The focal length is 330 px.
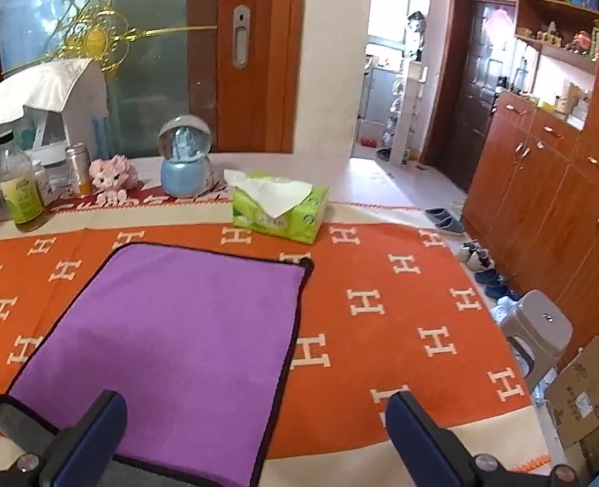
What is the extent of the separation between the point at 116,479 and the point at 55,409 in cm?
11.2

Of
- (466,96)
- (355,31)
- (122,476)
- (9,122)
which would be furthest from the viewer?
(466,96)

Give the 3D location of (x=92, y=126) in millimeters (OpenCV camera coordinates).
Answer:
(-484, -310, 644)

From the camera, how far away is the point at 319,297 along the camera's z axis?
0.418 metres

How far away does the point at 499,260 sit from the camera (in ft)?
5.913

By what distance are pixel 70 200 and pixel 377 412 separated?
683 millimetres

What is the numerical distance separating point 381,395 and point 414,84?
10.064ft

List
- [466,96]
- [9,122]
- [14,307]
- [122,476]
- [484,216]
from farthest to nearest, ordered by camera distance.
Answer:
[466,96] → [484,216] → [9,122] → [14,307] → [122,476]

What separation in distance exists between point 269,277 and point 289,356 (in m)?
0.124

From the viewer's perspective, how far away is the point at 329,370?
32.9 cm

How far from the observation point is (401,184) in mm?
2688

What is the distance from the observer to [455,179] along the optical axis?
9.546ft

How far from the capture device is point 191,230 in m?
0.506

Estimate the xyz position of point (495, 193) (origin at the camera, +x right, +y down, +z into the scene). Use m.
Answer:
(1.292, -0.380, 1.853)

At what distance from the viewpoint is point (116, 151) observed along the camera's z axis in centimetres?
78.8

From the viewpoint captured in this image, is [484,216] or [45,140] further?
[484,216]

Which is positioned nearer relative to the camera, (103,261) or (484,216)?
(103,261)

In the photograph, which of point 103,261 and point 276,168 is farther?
point 276,168

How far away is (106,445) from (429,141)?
138.39 inches

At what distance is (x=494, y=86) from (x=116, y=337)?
10.352 feet

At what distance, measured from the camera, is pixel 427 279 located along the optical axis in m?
0.477

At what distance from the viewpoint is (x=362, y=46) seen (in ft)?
2.267

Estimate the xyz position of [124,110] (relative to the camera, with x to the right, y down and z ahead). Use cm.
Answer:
(-44.2, -37.4, 72.5)
